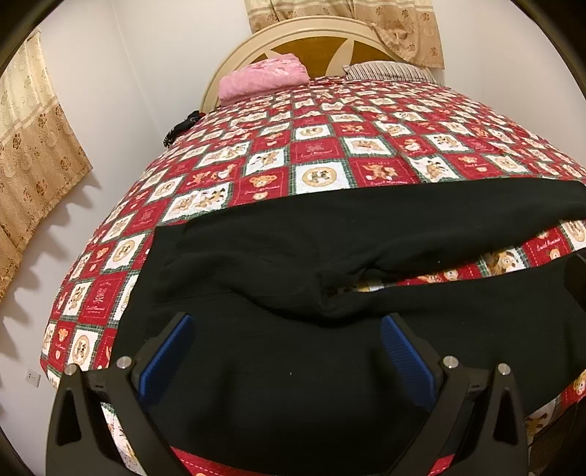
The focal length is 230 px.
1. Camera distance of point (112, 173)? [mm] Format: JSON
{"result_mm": 1152}
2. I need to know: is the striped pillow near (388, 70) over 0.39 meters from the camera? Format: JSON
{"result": true}
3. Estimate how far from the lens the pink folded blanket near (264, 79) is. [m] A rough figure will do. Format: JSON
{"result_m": 1.04}
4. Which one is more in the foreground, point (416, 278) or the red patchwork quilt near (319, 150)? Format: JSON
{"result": "point (416, 278)"}
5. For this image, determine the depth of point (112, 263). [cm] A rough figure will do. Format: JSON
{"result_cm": 31}
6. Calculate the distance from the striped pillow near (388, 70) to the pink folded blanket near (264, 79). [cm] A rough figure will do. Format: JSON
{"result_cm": 79}
